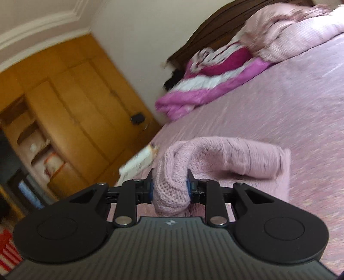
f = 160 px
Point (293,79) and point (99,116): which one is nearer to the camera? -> Point (293,79)
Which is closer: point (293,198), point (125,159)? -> Point (293,198)
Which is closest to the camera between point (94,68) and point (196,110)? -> Point (196,110)
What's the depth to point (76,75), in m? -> 1.99 m
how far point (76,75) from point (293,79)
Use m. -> 2.54 m
